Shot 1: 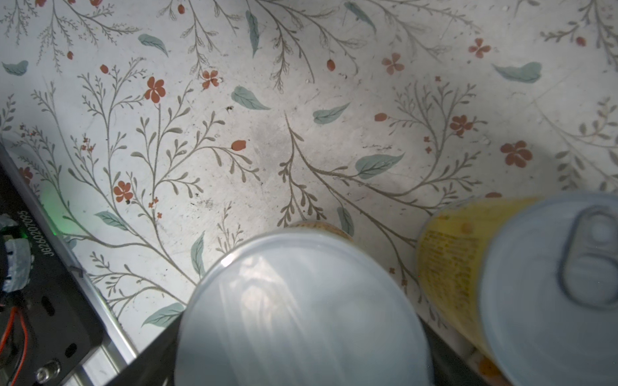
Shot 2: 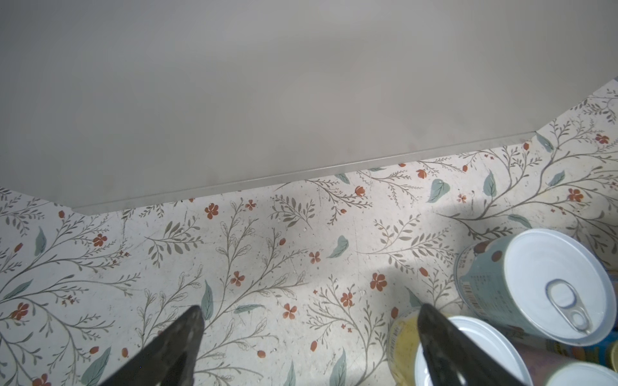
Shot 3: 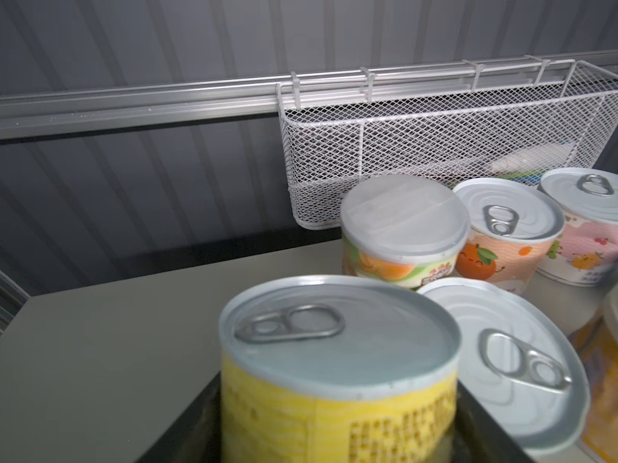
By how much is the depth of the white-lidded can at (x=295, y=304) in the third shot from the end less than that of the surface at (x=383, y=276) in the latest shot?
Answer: 78 millimetres.
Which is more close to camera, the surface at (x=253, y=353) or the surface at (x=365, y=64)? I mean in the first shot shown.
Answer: The surface at (x=253, y=353).
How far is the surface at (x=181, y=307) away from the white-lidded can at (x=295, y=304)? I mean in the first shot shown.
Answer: Around 133 millimetres.
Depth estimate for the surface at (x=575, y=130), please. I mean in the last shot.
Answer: Around 259 millimetres.
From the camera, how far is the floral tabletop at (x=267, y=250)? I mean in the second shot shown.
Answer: Around 236 millimetres.
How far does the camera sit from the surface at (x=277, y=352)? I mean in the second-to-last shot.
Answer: Around 204 millimetres.
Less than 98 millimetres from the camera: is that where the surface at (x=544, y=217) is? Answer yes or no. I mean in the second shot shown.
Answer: No.
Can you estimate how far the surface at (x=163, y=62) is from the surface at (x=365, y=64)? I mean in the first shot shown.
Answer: Around 155 millimetres.
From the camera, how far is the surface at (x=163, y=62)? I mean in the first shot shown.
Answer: Around 169 millimetres.
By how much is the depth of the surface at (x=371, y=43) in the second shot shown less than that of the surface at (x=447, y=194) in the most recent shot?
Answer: 35 millimetres.
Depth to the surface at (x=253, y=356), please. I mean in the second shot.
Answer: Around 204 millimetres.
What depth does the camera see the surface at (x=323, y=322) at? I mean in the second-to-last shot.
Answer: Around 212 millimetres.
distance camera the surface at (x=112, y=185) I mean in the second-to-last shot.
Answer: Around 209 millimetres.
